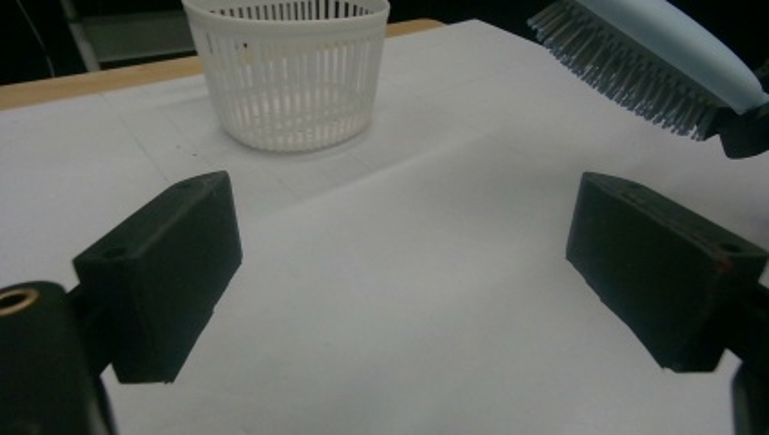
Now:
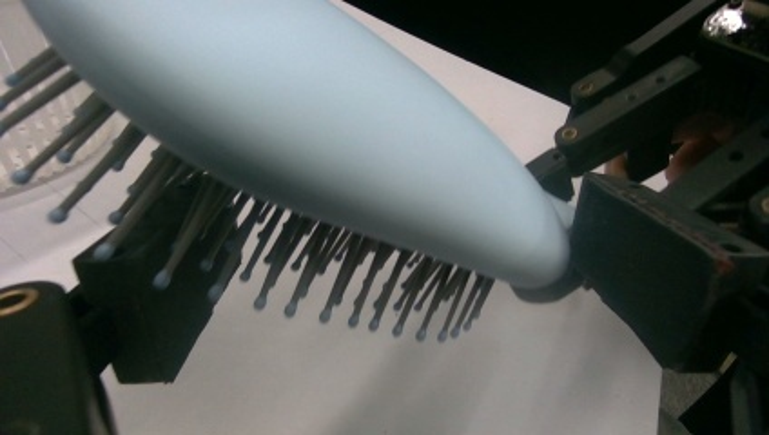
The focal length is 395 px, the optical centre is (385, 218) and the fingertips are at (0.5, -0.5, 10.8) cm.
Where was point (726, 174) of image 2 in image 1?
out of view
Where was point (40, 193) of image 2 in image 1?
[334, 151]
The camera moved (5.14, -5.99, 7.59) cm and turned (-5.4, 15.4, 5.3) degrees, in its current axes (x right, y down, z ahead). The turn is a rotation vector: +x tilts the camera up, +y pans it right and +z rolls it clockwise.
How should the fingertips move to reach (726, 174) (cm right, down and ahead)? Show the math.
In image 1: out of view, so can't triangulate
Depth by eye ≈ 10.5 cm
Right of the camera = (x - centre x) · depth / focal length = (726 - 385) · 10.5 / 395 = 9.1 cm
Down from the camera = (y - centre y) · depth / focal length = (174 - 218) · 10.5 / 395 = -1.2 cm
Offset = (right, down, depth) - fingertips = (9.1, -1.2, 10.5) - (0.5, -0.5, 10.8) = (8.6, -0.7, -0.3) cm
Between the fingers? no
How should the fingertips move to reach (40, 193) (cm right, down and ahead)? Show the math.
In image 1: (334, 151)
Lens distortion: small
With the camera's turn undone = (334, 151) rotated by (5.4, -15.4, -5.3) degrees = (208, 116)
Parallax in x = 208 - 40 = 168 px
Pixels from centre = 208 - 385 = -177 px
Depth = (focal length · move right - pixels from centre · move ahead) / parallax = (395 · 5.14 - (-177) · 7.59) / 168 = (2030.3 - (-1343.43)) / 168 = 3373.73 / 168 = 20.1 cm
Right of the camera = (x - centre x) · depth / focal length = (40 - 385) · 20.1 / 395 = -17.6 cm
Down from the camera = (y - centre y) · depth / focal length = (193 - 218) · 20.1 / 395 = -1.3 cm
Offset = (right, down, depth) - fingertips = (-17.6, -1.3, 20.1) - (0.5, -0.5, 10.8) = (-18.1, -0.8, 9.3) cm
Between the fingers? no
